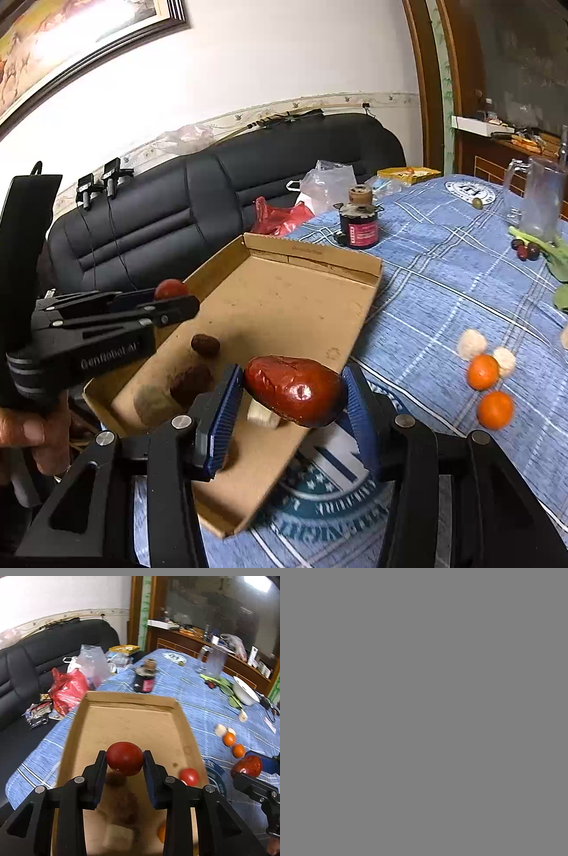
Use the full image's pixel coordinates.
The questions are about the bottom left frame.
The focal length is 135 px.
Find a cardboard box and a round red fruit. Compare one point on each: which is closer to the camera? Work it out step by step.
Cardboard box: at (131, 703), depth: about 29.4 cm
Round red fruit: at (125, 761), depth: about 10.1 cm
Depths: 10.1 < 29.4
Closer: round red fruit
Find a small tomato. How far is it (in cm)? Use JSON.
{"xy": [189, 776], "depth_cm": 17.4}
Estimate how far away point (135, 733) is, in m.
0.252
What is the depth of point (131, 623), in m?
1.198
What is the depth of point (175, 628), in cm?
90.7
